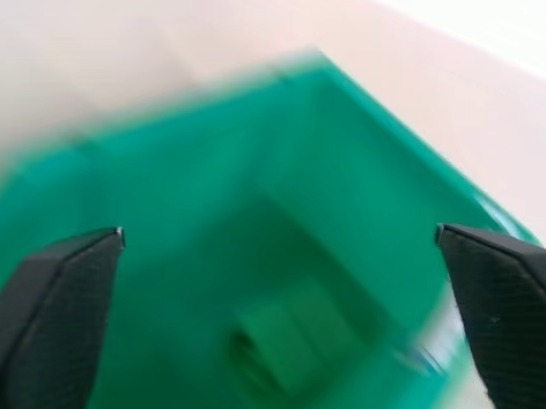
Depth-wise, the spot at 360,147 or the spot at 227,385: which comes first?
the spot at 227,385
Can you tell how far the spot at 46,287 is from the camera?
6.6 cm
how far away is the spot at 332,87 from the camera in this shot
22.3 cm
